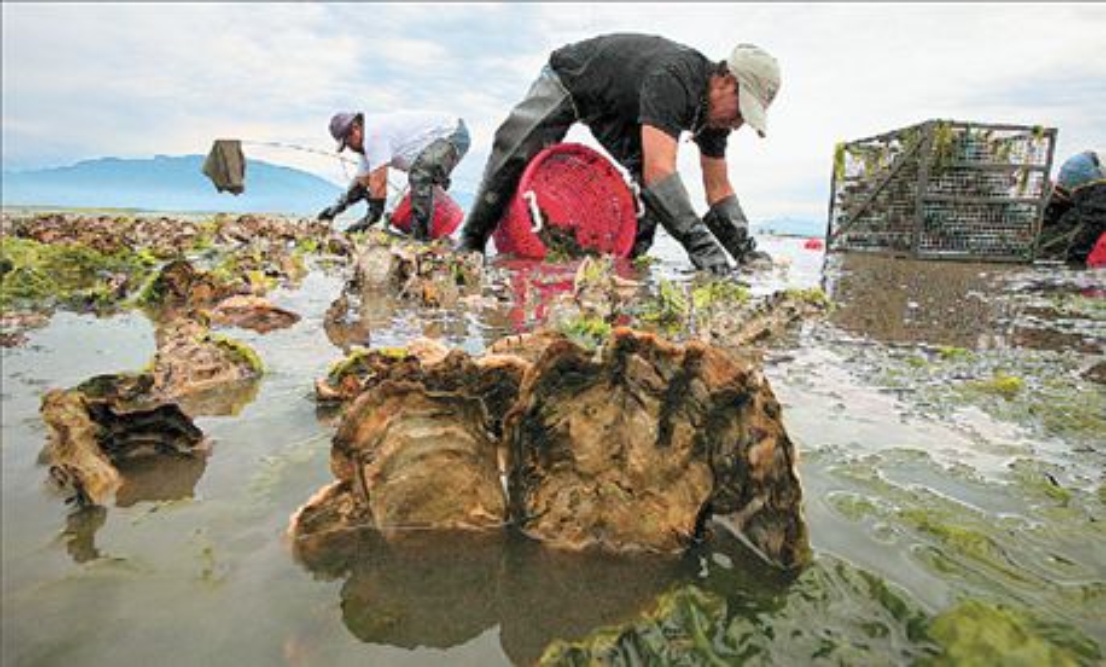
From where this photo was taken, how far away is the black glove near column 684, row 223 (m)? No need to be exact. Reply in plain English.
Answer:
Measured from the camera, the black glove near column 684, row 223 is 2.9 m away.
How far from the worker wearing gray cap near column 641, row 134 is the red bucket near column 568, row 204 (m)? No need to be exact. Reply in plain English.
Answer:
The direct distance between the red bucket near column 568, row 204 and the worker wearing gray cap near column 641, row 134 works out to 0.4 m.
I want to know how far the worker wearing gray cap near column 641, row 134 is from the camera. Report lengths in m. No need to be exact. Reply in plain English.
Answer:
From where the picture was taken, the worker wearing gray cap near column 641, row 134 is about 3.0 m away.
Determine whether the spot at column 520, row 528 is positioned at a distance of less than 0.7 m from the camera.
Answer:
no
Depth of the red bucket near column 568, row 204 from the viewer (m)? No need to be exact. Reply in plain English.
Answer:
The red bucket near column 568, row 204 has a depth from the camera of 3.1 m.
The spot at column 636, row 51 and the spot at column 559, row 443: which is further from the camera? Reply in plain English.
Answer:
Between the spot at column 636, row 51 and the spot at column 559, row 443, the object deeper in the scene is the spot at column 636, row 51.
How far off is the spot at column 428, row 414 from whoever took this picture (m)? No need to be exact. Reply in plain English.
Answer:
The camera depth at the spot at column 428, row 414 is 1.1 m.
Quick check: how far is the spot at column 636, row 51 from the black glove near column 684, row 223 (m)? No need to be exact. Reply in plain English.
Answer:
The segment joining the spot at column 636, row 51 and the black glove near column 684, row 223 has a length of 0.7 m.
